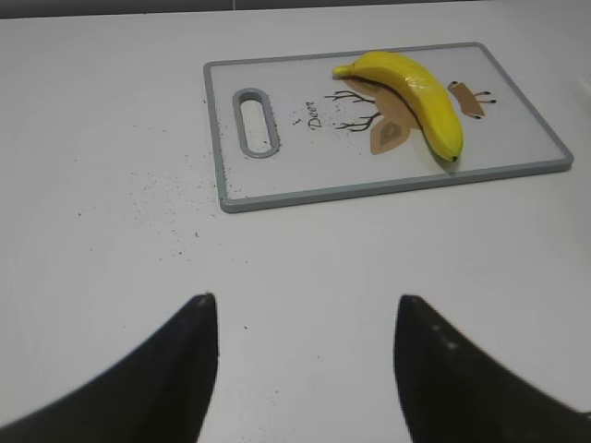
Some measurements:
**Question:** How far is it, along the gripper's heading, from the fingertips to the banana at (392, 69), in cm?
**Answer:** 41.2 centimetres

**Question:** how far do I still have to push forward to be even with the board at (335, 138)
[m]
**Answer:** 0.361 metres

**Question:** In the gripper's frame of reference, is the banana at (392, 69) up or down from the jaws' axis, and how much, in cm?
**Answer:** Up: 4.1 centimetres

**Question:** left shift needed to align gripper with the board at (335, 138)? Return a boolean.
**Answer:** False

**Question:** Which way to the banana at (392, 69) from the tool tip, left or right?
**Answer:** Right

